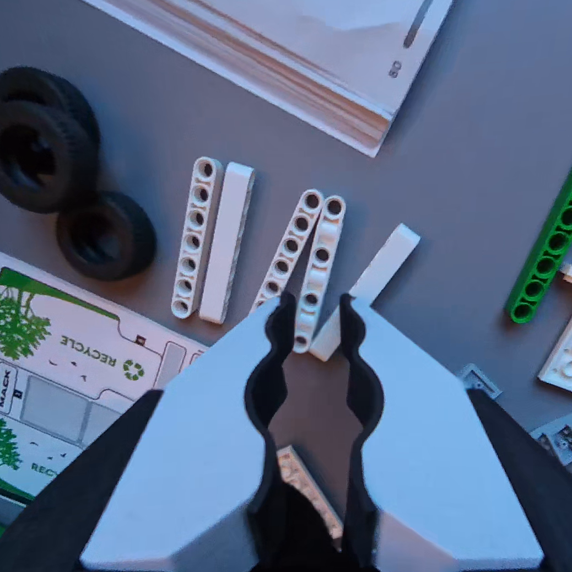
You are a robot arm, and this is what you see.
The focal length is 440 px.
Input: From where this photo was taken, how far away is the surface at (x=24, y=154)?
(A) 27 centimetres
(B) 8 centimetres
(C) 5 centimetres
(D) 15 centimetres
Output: D
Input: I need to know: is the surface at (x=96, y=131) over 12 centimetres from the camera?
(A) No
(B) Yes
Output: B
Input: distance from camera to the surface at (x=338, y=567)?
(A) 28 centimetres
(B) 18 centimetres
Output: B
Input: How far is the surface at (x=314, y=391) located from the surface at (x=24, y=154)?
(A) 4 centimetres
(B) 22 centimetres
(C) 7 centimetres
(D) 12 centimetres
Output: D
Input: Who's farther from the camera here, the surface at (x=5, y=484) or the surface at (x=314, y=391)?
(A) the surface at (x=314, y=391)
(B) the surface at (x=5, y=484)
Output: B
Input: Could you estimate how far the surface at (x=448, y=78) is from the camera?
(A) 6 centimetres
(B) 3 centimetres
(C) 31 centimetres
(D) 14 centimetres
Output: D
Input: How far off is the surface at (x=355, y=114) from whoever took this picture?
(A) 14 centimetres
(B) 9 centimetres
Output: A
